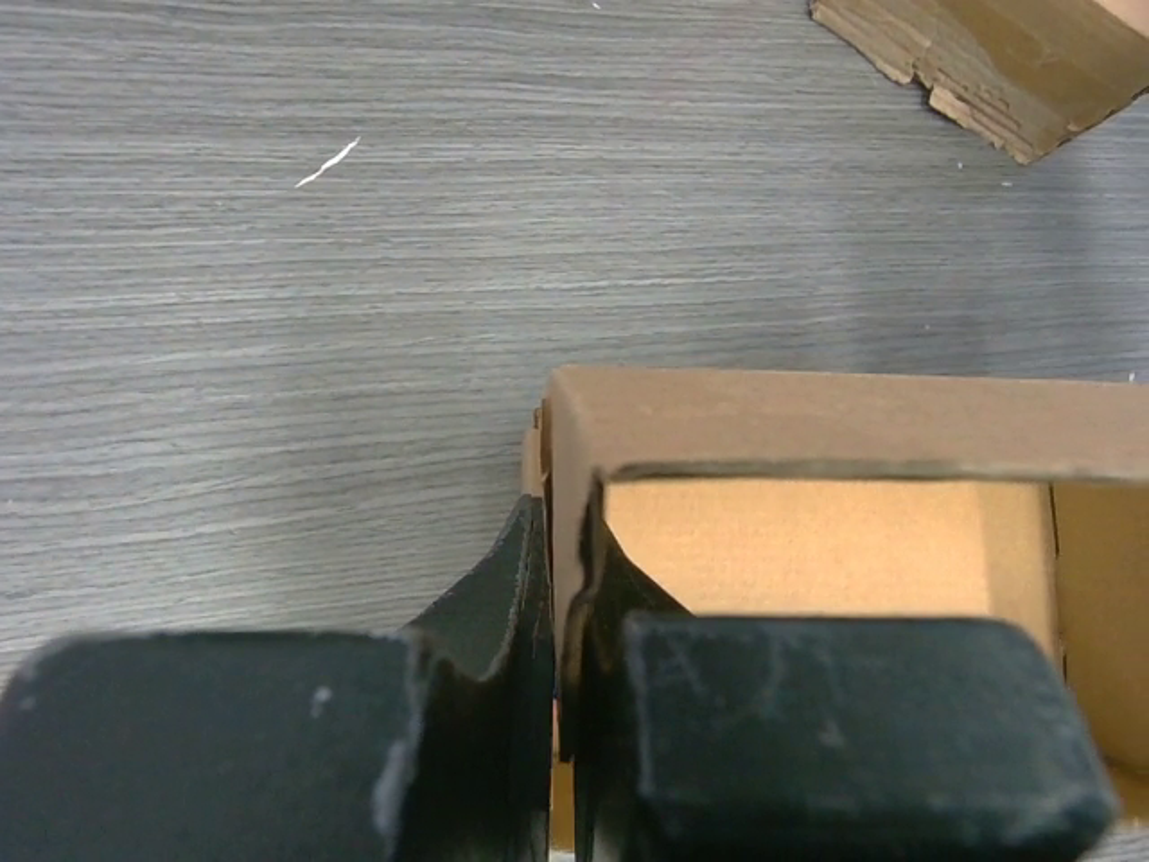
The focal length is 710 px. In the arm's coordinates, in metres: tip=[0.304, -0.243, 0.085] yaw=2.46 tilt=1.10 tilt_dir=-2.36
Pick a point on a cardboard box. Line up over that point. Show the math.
Cardboard box: at (1027, 72)
Going straight down, the gripper lands at: (513, 540)
Error right in the picture ≈ 0.176 m
Error up in the picture ≈ 0.164 m
Picture right, in the arm's axes = (cos(yaw), sin(yaw)) = (cos(2.46), sin(2.46)) = (-0.777, 0.630)
Picture up, in the arm's axes = (-sin(yaw), cos(yaw)) = (-0.630, -0.777)
Move = error right · picture right + error up · picture up = 0.176 · (-0.777, 0.630) + 0.164 · (-0.630, -0.777) = (-0.240, -0.017) m
Target = tip + move = (0.304, -0.243) + (-0.240, -0.017) = (0.064, -0.260) m
Distance to move = √((-0.240)² + (-0.017)²) = 0.241 m
Lined up before the move (within 0.02 m)? 0.241 ≥ 0.02, so no
